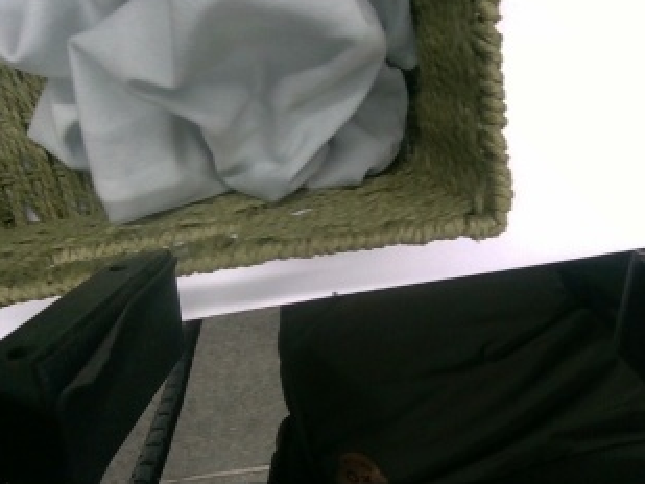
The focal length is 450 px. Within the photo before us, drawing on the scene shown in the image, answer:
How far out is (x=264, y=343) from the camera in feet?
3.49

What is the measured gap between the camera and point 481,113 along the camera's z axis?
132 millimetres

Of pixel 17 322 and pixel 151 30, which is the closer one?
pixel 151 30

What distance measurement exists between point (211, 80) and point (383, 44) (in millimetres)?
58

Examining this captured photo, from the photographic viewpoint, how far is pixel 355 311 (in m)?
0.32

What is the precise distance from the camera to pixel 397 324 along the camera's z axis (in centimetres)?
31.8

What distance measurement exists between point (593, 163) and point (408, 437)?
0.729ft

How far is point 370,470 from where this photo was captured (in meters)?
0.33

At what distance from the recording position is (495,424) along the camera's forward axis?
314 mm

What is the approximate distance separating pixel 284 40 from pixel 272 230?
6.1 centimetres

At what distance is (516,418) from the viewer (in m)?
0.31

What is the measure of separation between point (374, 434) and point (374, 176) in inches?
8.22

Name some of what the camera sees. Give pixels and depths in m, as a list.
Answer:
- soft pale blue cloth (228,101): 0.155 m

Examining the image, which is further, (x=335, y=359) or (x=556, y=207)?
(x=335, y=359)

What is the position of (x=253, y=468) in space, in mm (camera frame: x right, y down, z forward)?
(-174, 581, 1169)

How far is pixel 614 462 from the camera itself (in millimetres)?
309

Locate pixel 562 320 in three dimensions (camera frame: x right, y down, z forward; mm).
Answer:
(176, 57, 318)
